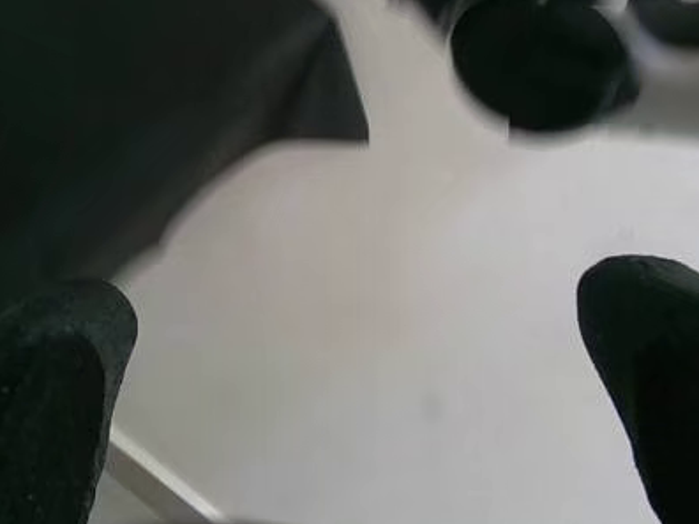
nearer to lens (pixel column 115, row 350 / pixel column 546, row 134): pixel column 115, row 350
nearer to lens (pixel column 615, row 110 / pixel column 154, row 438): pixel column 615, row 110
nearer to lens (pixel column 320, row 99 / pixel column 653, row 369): pixel column 653, row 369
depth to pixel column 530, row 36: 27 cm
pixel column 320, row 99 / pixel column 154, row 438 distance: 54 cm
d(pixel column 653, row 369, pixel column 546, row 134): 21 cm
